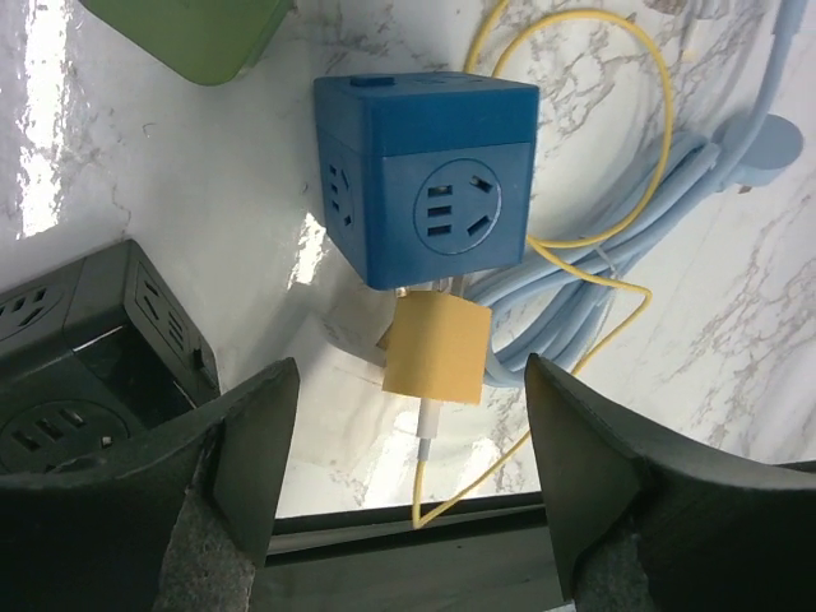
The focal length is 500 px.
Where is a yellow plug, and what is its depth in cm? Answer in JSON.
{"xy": [440, 330], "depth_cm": 19.8}
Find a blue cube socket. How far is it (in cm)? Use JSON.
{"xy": [429, 152], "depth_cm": 14.4}
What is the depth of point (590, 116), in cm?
23.4
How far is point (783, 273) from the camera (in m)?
0.370
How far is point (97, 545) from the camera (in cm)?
5.7
